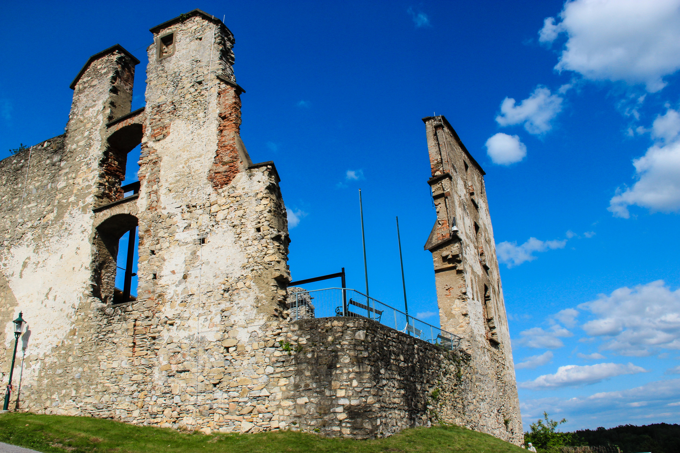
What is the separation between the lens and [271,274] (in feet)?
34.4

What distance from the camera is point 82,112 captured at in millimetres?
15445

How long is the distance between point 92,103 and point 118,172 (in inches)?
106

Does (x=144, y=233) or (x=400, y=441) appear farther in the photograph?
(x=144, y=233)

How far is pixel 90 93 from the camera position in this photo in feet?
51.2

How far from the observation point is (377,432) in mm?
8953

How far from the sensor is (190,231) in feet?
38.4

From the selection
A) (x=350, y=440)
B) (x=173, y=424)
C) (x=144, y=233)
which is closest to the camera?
(x=350, y=440)

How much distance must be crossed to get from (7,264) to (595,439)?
49920 millimetres

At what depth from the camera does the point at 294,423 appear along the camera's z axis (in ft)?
30.0

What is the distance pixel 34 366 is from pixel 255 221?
7577 mm

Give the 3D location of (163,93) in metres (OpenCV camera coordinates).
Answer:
(-5.16, -3.89, 13.74)

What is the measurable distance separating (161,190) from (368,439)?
8152 mm

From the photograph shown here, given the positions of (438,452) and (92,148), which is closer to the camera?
(438,452)

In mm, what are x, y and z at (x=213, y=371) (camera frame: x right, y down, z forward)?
(-2766, 3159, 10258)

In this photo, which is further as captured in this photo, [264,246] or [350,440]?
[264,246]

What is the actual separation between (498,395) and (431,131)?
32.5ft

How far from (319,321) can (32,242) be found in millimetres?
10248

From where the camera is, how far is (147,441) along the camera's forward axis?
9.48 m

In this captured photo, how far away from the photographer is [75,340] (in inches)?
482

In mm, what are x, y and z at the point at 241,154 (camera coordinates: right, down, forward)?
(-2491, -1825, 11867)

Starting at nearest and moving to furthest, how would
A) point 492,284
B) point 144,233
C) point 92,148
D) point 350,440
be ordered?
point 350,440 → point 144,233 → point 92,148 → point 492,284

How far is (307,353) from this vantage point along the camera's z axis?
958 cm
